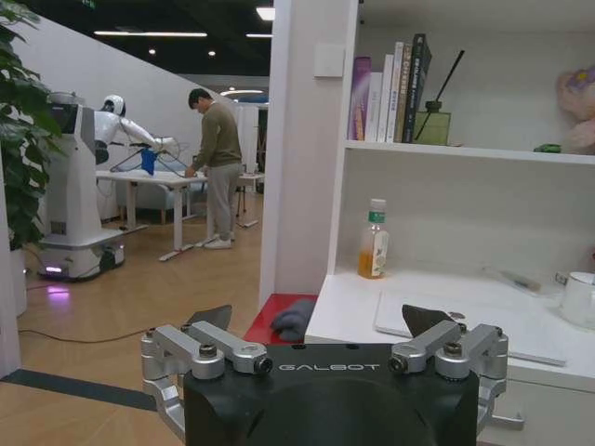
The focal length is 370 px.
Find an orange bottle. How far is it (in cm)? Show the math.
Position in the image: (375, 239)
Endpoints: (369, 278), (380, 199)
Size in the image = √((380 − 369)² + (278 − 199)²) = 80 px
Physical size ≈ 20.3 cm
Distance from the camera = focal length × physical size / size in the image = 370 × 20.3 / 80 = 93.9 cm
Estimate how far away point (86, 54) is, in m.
4.086
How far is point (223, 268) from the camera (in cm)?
320.8
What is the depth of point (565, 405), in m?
0.593
